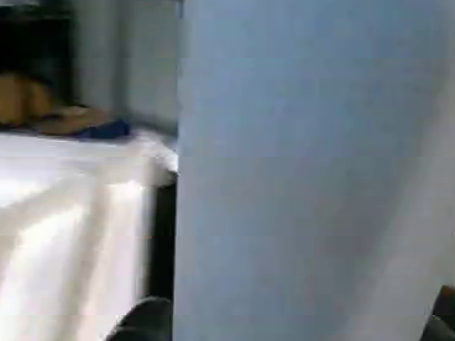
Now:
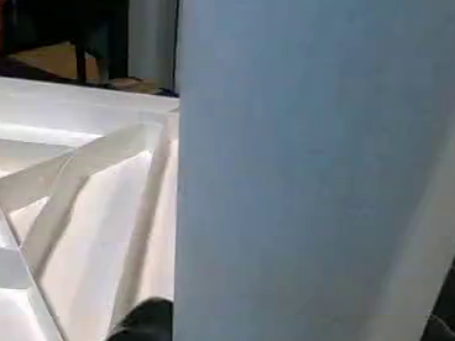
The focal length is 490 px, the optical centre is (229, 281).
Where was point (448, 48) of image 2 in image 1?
out of view
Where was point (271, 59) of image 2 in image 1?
out of view
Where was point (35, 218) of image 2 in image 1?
out of view
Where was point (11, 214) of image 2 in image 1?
out of view
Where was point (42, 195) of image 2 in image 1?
out of view
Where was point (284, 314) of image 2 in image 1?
out of view
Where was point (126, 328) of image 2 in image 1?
on the gripper
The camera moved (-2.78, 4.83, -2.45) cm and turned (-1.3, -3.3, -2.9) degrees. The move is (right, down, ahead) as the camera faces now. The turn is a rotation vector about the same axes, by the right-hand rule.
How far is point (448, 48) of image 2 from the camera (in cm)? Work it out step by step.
Match in image 1: out of view, so can't triangulate
Depth: about 4.1 cm
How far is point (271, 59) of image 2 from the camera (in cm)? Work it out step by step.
Match in image 1: out of view, so can't triangulate
Depth: about 4.4 cm
